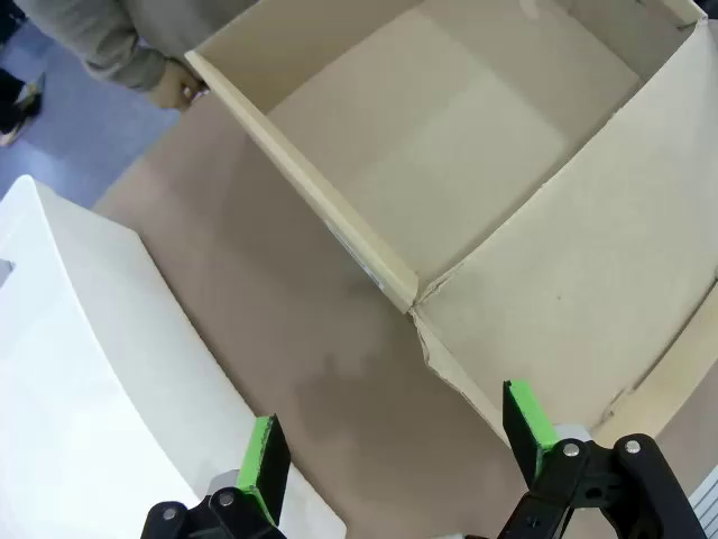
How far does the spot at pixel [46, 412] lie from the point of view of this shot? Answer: 285mm
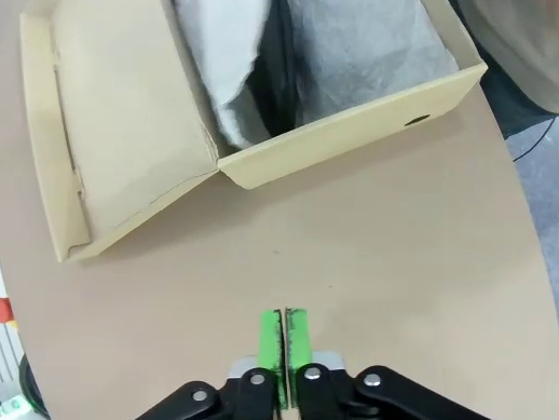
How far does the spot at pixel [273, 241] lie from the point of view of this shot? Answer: 373mm
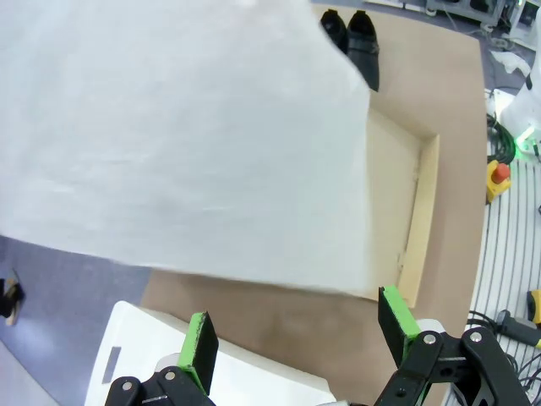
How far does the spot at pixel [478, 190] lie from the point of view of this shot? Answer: 518mm
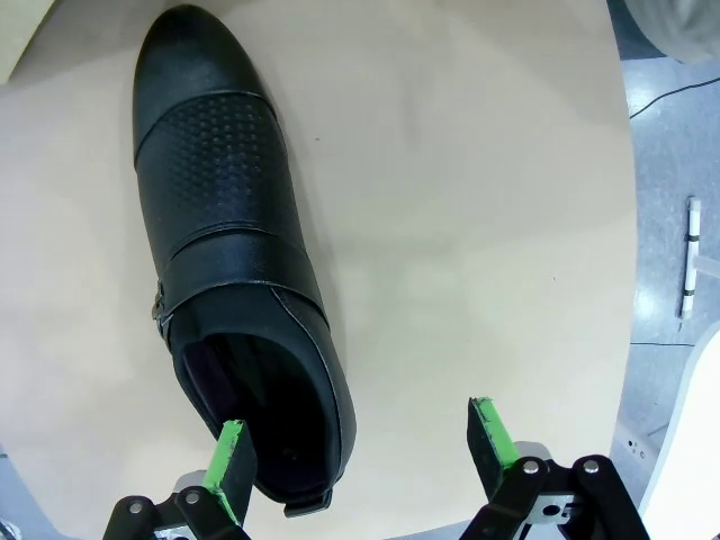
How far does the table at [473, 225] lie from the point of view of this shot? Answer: 247mm
